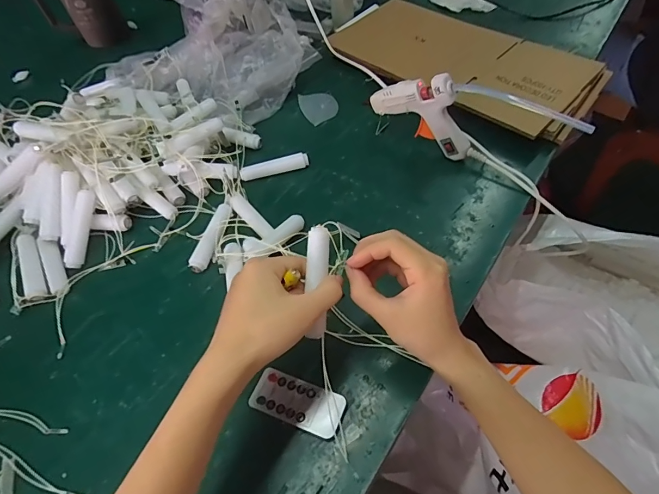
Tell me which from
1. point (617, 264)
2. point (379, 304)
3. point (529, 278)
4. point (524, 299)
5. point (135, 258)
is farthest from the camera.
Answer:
point (617, 264)

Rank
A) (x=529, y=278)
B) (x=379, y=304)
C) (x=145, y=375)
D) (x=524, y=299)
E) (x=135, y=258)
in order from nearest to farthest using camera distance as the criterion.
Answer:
(x=379, y=304) < (x=145, y=375) < (x=135, y=258) < (x=524, y=299) < (x=529, y=278)

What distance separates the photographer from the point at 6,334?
0.46 m

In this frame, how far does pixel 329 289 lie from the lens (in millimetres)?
310

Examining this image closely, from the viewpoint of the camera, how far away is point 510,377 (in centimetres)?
64.3

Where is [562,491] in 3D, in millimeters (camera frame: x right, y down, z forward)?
(180, 188, 301)

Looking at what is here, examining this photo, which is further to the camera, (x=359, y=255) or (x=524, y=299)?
(x=524, y=299)

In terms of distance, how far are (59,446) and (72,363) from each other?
0.260 ft

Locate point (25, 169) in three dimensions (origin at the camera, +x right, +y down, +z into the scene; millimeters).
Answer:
(-363, -93, 518)

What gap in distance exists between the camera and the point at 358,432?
35.2 cm

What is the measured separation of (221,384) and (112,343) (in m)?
0.23

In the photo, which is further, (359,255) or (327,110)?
(327,110)

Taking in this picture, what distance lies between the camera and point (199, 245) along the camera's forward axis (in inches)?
18.69

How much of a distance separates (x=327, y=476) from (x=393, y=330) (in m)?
0.14

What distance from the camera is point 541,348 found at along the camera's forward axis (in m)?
0.70

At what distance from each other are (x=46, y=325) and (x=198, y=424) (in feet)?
0.98

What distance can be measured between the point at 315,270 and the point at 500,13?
2.404 feet

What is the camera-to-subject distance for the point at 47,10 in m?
0.79

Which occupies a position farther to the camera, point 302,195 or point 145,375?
point 302,195

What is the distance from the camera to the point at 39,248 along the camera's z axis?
50.3 centimetres

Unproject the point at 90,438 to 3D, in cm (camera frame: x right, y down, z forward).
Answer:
(-21.3, 17.2, 38.1)

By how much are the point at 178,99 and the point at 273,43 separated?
164 millimetres

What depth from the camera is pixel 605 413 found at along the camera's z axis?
506 millimetres
